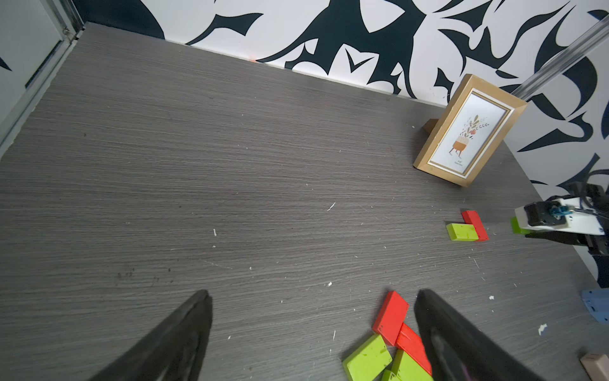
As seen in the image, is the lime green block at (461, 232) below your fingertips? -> no
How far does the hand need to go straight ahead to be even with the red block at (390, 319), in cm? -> approx. 12.2 cm
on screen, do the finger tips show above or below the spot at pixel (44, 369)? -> above
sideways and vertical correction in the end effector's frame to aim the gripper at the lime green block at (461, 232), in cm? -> right: 30.0 cm, down: 18.3 cm
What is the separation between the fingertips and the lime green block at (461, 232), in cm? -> approx. 44.4 cm
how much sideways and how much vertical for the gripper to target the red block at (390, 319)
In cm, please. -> right: 11.2 cm, down: 20.5 cm
